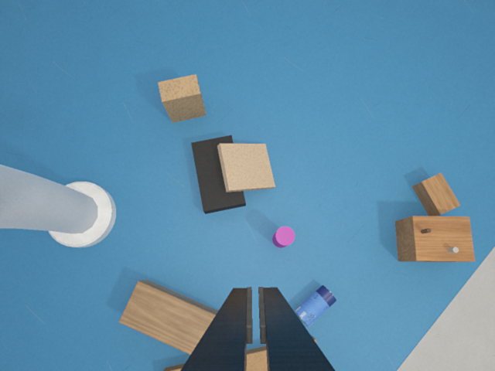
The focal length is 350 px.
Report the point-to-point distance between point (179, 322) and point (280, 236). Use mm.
160 mm
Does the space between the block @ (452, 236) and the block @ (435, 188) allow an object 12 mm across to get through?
no
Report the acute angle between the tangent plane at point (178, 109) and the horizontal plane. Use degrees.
90 deg
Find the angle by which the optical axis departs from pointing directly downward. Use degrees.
13 deg
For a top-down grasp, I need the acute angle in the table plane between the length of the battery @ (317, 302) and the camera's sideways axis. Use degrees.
40 deg
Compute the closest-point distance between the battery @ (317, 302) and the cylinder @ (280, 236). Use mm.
68 mm
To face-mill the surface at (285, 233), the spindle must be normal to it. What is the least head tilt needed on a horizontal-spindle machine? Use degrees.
90 deg
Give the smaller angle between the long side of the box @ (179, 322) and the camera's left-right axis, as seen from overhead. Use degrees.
23 deg
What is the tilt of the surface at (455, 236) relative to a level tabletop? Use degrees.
0 deg
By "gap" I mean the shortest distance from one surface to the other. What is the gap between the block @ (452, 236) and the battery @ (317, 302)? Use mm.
104 mm
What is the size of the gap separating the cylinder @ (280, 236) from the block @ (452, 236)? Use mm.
149 mm
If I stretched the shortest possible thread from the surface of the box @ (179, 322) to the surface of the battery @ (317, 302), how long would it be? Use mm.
91 mm
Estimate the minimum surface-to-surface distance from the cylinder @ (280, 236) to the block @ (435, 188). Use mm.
193 mm
